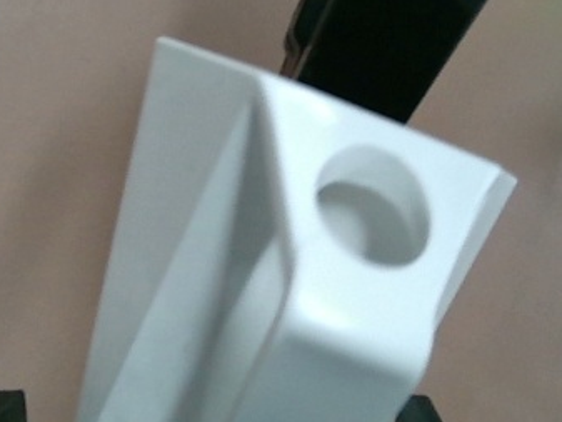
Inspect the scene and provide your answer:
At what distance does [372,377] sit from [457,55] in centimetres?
56.3

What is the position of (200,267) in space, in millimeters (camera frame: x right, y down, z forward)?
(-20, 14, 159)

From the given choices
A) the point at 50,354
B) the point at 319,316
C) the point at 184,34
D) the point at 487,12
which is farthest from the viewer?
the point at 487,12

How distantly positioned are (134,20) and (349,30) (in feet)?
1.106

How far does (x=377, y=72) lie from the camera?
217 millimetres

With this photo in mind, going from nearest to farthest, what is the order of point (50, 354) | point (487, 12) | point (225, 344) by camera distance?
point (225, 344), point (50, 354), point (487, 12)

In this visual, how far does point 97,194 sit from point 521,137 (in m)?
0.430

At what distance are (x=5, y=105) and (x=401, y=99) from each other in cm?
34.5

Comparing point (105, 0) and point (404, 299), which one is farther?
point (105, 0)

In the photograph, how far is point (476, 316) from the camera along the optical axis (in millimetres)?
651

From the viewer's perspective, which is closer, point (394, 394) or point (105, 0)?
point (394, 394)

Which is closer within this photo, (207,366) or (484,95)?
(207,366)

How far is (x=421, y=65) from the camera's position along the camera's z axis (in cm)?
21.4

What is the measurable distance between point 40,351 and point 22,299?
4.2cm

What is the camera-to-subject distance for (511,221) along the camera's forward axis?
66.6 cm

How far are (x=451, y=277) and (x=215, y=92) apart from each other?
0.226 feet

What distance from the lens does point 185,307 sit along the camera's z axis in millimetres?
163

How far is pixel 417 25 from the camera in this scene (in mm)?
205

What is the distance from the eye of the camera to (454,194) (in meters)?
0.140

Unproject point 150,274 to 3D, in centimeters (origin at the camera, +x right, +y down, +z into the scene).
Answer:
(-3.6, 1.7, 17.6)

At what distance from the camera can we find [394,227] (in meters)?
0.143

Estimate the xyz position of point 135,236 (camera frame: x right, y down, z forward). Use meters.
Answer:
(-0.041, 0.007, 0.182)

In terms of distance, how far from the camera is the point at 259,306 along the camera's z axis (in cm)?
13.7
